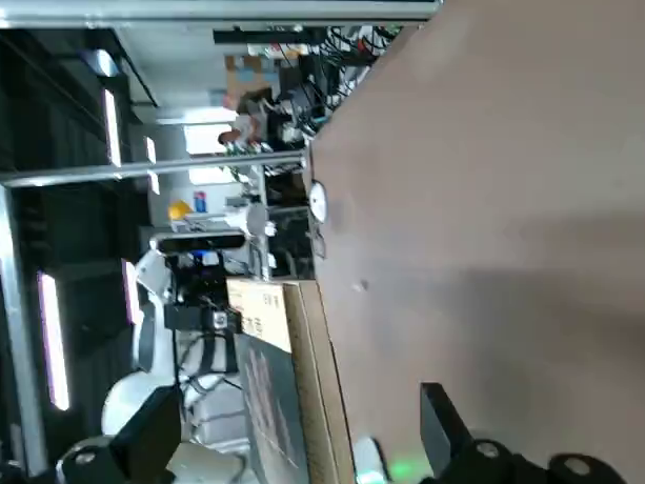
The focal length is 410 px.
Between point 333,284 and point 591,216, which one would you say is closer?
point 591,216

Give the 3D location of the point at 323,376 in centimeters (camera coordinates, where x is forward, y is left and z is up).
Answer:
(20.3, -0.1, -6.7)

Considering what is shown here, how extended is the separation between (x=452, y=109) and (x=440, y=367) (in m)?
0.428

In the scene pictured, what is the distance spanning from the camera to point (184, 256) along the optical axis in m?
0.459

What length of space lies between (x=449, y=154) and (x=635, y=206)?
0.978 feet

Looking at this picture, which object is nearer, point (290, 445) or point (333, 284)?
point (290, 445)

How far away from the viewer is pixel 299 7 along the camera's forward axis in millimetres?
519

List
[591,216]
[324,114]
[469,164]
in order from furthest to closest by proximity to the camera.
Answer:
[324,114] → [469,164] → [591,216]

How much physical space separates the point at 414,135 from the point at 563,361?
435mm

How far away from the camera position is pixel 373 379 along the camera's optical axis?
1.112 metres

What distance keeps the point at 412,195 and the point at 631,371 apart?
45.4 centimetres

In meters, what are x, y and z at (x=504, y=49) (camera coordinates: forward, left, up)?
(0.457, -0.206, 0.218)

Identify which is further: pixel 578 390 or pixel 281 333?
pixel 578 390

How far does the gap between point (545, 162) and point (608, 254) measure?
0.113 meters

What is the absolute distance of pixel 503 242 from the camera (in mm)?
499

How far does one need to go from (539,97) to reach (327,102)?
908mm

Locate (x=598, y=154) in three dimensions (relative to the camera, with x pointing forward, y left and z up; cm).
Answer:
(35.4, -24.2, 7.7)

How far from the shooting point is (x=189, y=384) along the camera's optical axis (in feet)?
2.064

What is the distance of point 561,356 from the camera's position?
0.423m

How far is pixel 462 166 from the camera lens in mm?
571

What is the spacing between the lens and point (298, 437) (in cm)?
21.7

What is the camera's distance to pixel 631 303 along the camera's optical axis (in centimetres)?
33.7

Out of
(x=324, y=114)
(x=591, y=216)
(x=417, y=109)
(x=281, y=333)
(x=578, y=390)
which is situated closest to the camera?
(x=281, y=333)
